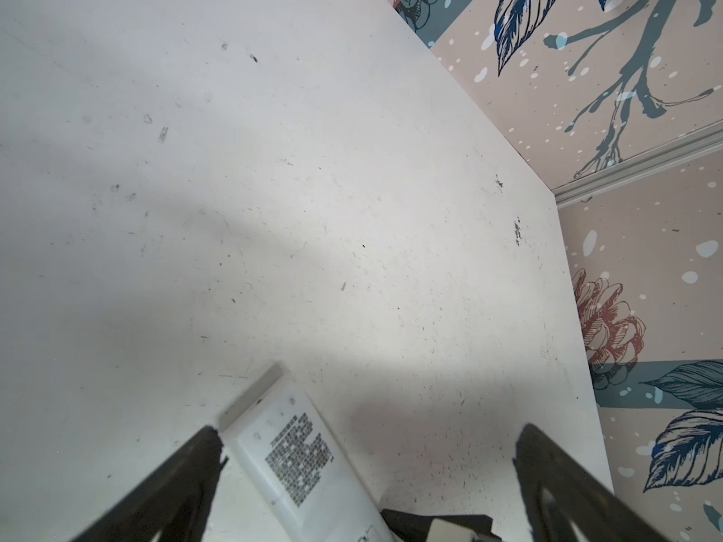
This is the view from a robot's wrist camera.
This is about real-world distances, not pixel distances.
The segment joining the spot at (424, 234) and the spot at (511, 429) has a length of 25.6 centimetres.
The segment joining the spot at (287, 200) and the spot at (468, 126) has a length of 41.8 centimetres.
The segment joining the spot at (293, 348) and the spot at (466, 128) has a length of 46.7 centimetres.
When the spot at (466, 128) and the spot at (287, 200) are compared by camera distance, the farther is the spot at (466, 128).
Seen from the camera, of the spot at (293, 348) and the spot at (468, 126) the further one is the spot at (468, 126).
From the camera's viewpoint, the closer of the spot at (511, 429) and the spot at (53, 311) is the spot at (53, 311).
